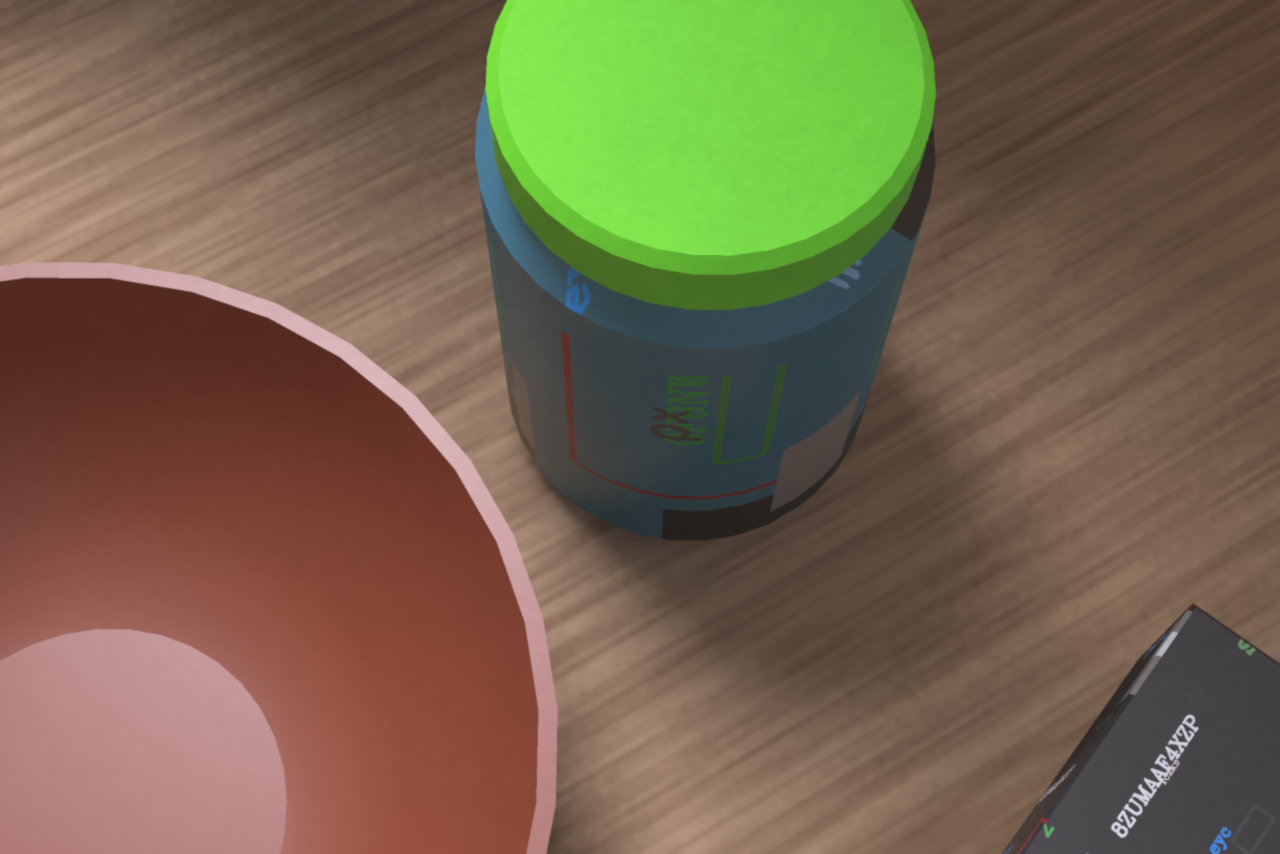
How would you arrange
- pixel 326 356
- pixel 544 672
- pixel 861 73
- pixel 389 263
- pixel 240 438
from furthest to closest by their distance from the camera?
pixel 389 263 → pixel 240 438 → pixel 326 356 → pixel 544 672 → pixel 861 73

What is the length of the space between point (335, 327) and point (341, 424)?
5.7 centimetres

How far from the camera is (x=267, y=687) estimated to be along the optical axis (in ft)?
1.104

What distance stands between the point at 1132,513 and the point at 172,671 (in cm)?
18.9

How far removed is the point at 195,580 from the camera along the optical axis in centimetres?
34.3

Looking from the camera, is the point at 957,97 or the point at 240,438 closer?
the point at 240,438

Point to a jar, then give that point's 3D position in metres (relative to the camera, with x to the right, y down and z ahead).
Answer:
(699, 242), at (0.008, -0.026, 0.253)

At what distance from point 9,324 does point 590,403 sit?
0.107 metres

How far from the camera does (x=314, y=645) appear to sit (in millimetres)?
336

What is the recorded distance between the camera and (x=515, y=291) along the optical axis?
28.6 cm

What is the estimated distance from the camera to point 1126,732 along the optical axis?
0.988ft

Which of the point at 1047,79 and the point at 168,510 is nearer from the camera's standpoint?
the point at 168,510

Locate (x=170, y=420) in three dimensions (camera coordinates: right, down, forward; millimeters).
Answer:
(-87, -1, 333)

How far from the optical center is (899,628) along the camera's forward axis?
347 mm

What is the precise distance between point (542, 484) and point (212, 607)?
0.068 meters

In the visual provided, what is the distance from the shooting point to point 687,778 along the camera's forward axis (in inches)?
13.20

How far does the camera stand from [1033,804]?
0.334 meters

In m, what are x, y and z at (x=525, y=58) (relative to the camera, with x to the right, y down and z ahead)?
(-0.017, -0.054, 0.265)
